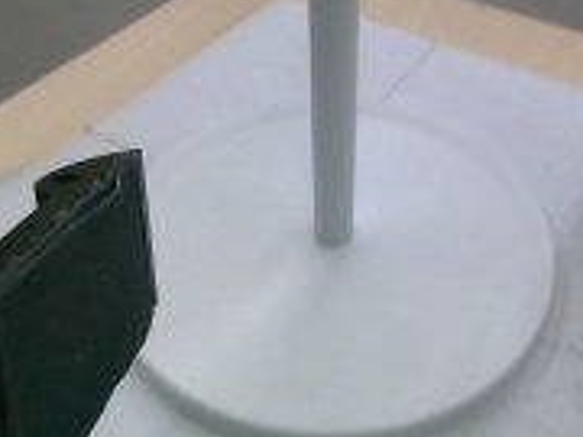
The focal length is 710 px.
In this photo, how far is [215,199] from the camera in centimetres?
35.8

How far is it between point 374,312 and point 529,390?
7.2 cm

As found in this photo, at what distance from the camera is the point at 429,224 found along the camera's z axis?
0.338 metres

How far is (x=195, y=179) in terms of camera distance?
370mm

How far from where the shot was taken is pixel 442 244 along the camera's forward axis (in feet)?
1.084

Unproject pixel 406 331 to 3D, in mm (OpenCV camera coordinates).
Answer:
(49, 47, 298)

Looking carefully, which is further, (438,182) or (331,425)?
(438,182)

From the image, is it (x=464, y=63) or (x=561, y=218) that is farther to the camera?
(x=464, y=63)

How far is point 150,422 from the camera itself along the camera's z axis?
288 millimetres

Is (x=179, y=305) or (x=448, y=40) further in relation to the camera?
(x=448, y=40)

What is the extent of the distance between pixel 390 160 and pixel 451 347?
120mm

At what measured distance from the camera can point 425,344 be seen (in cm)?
29.3

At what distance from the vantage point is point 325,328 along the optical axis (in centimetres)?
30.1

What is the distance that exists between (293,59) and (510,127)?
0.150 meters

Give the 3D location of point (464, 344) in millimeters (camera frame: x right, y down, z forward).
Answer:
(72, 52, 291)

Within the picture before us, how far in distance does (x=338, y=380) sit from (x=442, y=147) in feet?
0.508

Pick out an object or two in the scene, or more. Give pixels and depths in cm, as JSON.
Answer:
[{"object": "pole", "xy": [331, 30], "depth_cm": 25.2}]

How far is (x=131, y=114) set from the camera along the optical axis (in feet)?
1.397
